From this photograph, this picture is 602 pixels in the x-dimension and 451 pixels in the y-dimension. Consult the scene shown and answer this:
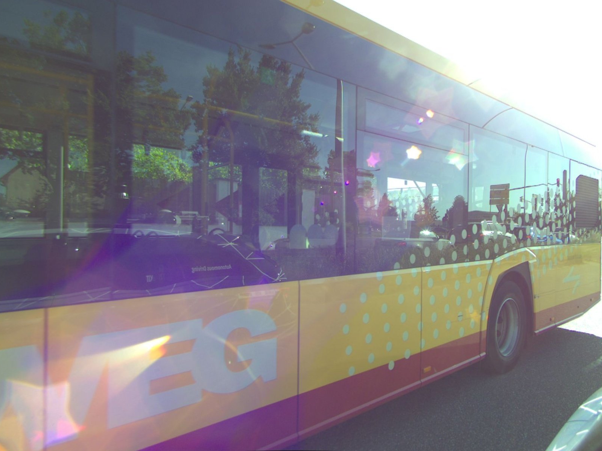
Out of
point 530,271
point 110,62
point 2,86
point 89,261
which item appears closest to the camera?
point 110,62

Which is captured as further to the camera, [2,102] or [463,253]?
[463,253]

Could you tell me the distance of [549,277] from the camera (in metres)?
4.54

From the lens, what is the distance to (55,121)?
338cm

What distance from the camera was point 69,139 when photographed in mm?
3505

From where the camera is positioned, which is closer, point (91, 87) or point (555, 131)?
point (91, 87)

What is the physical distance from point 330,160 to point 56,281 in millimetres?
3702

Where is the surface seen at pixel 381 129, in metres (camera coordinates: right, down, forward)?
(0.55, -0.64, 2.56)

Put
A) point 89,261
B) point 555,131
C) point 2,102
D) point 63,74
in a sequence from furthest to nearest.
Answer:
1. point 555,131
2. point 89,261
3. point 2,102
4. point 63,74

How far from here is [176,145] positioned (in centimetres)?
420

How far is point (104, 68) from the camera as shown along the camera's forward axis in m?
1.48

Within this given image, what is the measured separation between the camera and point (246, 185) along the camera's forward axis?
479 centimetres

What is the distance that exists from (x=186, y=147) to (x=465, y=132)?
2886mm

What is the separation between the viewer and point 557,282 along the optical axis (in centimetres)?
469

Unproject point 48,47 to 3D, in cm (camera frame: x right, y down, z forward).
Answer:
(-95, -64, 138)

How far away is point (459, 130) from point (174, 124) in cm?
271

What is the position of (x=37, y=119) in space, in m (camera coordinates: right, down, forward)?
(-2.34, -0.91, 3.25)

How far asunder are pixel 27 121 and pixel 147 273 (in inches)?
69.5

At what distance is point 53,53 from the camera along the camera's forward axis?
135 centimetres

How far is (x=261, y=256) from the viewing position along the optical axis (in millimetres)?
4925

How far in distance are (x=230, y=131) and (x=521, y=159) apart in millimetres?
4241

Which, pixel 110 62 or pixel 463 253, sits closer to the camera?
pixel 110 62

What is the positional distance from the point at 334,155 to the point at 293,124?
6.93 ft
